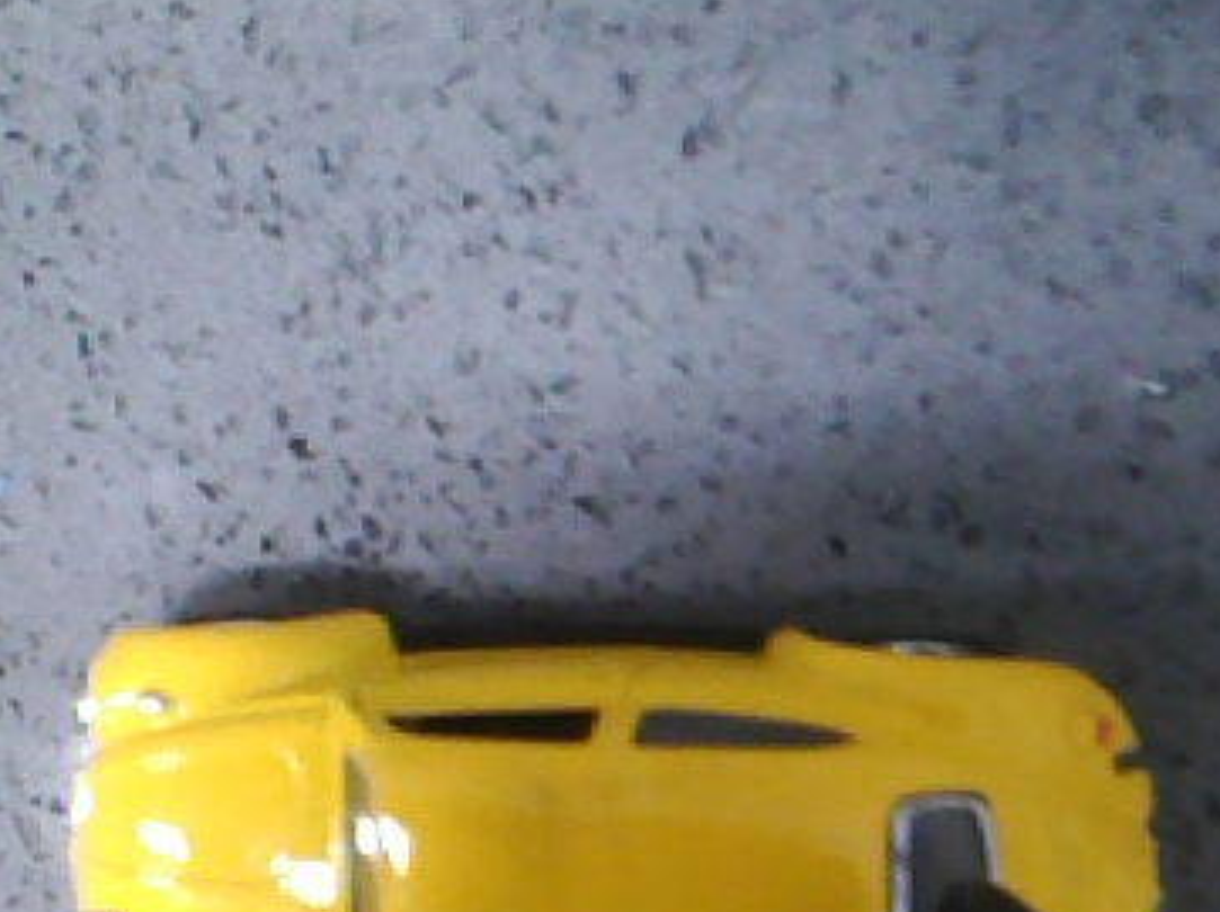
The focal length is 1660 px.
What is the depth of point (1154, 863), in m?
0.155
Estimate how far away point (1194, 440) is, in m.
0.162
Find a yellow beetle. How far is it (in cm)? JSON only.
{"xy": [562, 896], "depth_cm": 14.4}
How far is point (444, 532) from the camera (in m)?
0.178
